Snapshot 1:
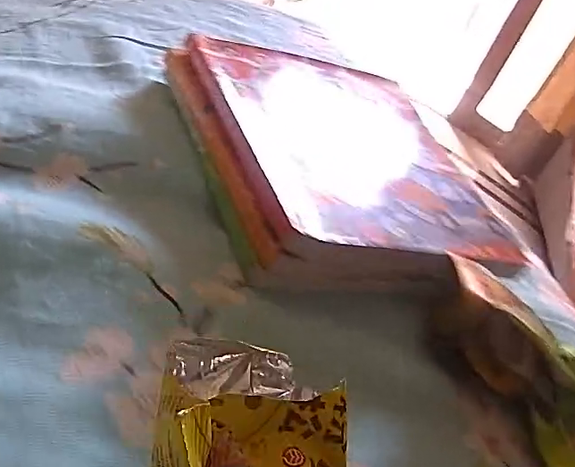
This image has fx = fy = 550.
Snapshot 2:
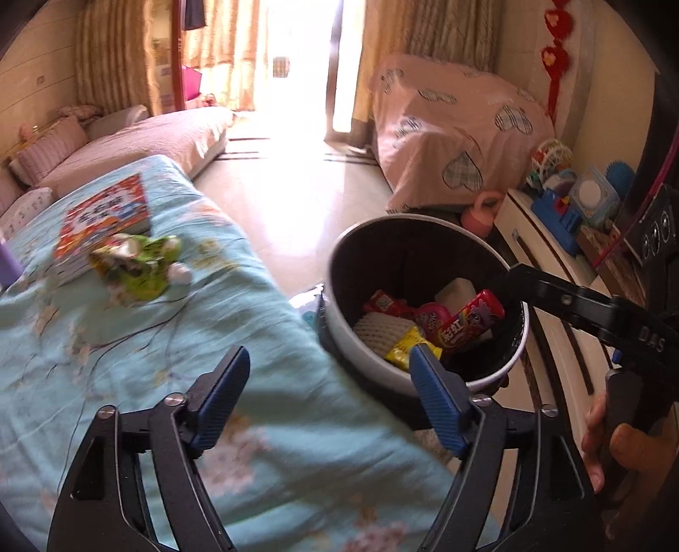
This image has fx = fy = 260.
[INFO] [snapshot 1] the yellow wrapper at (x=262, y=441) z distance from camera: 12.1 cm
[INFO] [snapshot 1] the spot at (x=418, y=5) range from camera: 312.9 cm
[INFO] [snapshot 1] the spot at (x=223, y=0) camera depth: 48.3 cm
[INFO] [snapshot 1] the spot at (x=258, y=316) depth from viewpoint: 20.4 cm
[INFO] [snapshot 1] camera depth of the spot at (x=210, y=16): 43.7 cm
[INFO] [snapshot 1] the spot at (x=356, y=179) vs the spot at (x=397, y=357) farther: The spot at (x=356, y=179)
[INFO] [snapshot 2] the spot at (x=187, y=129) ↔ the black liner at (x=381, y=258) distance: 144.7 cm
